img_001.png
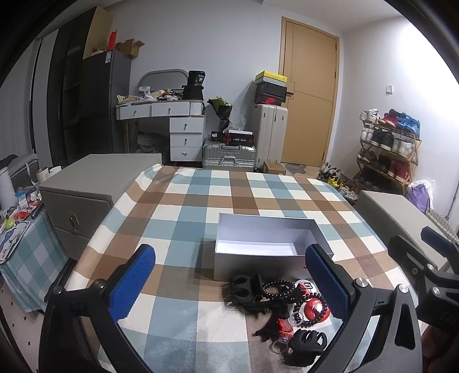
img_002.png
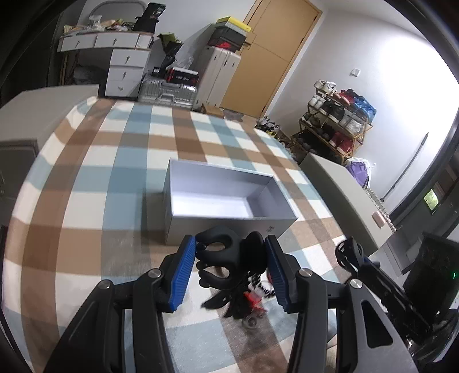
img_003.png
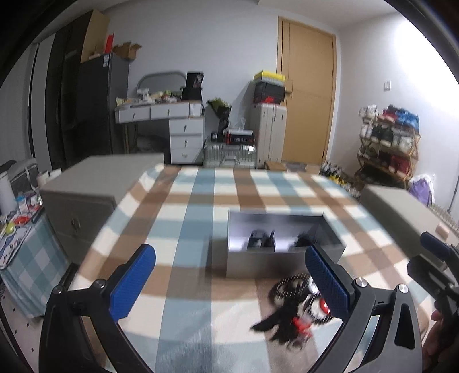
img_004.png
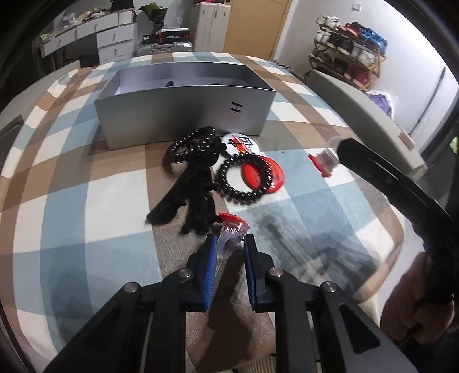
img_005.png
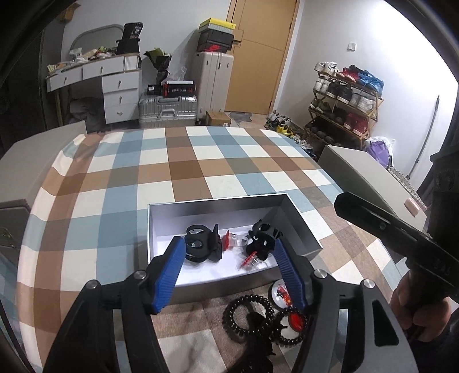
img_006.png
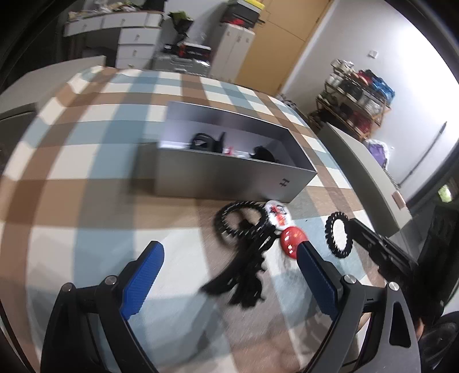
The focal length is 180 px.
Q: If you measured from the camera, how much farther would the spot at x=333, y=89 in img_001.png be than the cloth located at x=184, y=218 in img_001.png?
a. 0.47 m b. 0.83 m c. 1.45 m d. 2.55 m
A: c. 1.45 m
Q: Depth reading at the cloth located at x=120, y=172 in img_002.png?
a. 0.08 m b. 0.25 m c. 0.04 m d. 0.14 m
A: b. 0.25 m
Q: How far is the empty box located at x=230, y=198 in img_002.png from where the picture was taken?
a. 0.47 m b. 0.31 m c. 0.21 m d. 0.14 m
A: b. 0.31 m
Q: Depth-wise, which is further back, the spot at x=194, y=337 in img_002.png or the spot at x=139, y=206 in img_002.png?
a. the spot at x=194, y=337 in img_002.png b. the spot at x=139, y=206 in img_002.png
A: b. the spot at x=139, y=206 in img_002.png
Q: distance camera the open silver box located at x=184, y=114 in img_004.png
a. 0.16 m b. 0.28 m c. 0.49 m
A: a. 0.16 m
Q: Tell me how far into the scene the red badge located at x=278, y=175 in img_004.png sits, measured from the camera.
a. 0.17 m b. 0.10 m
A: a. 0.17 m
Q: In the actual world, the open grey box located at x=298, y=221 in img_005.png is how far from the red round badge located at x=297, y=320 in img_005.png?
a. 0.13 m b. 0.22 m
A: a. 0.13 m
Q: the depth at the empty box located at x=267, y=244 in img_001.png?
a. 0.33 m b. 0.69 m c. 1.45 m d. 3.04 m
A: a. 0.33 m
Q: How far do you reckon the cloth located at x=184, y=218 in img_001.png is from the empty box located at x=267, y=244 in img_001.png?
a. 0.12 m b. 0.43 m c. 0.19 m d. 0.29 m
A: c. 0.19 m
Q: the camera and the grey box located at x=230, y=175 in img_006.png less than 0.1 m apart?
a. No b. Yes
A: a. No
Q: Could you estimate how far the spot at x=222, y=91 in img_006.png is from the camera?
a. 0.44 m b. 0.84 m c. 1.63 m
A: a. 0.44 m
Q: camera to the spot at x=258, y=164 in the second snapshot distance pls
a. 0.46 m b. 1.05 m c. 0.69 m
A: a. 0.46 m
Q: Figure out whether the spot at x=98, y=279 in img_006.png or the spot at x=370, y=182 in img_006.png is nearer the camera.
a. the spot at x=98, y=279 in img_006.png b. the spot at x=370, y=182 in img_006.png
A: a. the spot at x=98, y=279 in img_006.png
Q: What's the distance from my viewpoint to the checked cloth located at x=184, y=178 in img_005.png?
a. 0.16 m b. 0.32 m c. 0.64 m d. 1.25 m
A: b. 0.32 m
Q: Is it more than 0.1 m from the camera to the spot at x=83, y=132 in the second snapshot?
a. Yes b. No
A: a. Yes
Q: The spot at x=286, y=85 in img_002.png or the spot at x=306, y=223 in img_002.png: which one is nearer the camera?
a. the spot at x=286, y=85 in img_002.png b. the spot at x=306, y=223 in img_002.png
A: b. the spot at x=306, y=223 in img_002.png
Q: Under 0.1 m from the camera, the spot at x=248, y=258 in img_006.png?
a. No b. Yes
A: a. No
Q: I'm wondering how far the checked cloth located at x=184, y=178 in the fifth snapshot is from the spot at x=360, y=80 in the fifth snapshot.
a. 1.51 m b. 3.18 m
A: a. 1.51 m
